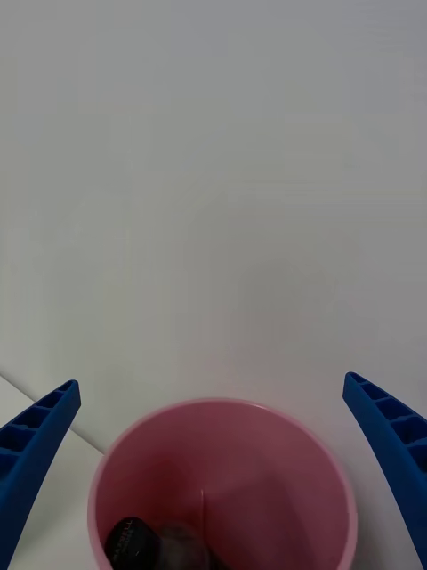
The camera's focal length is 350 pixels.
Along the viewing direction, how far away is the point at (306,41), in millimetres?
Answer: Roughly 232 mm.
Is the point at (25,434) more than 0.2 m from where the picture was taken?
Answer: No
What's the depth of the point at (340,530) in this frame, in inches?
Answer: Estimated at 8.4 in.
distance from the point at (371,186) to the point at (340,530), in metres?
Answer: Estimated: 0.220 m.
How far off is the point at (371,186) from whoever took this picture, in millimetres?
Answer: The point at (371,186) sits about 231 mm away.
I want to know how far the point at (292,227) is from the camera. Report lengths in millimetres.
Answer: Estimated at 269 mm.
